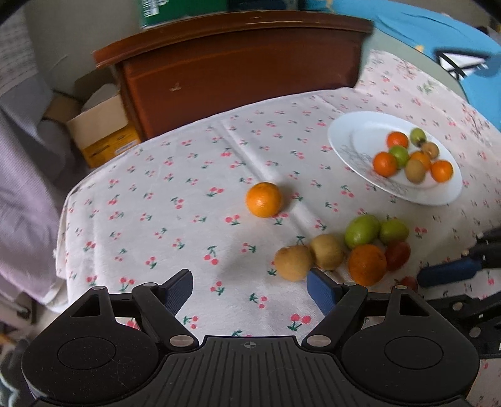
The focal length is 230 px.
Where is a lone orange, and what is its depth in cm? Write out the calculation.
Position in the image: (265, 199)
Edges: (248, 209), (282, 191)
Span in the image = √((282 - 248)² + (209 - 191)²) = 38 px
Physical span ≈ 3.5 cm
Distance = focal length · physical span / span in the image = 230 · 3.5 / 38 = 21.2 cm
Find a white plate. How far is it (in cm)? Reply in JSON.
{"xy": [354, 131], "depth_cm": 29.7}
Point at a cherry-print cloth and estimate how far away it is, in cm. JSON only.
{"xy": [175, 200], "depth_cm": 24.3}
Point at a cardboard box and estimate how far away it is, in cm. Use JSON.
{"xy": [100, 131], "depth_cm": 37.1}
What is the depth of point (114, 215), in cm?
23.5
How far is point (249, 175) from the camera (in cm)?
25.9
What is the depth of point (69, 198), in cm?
26.5
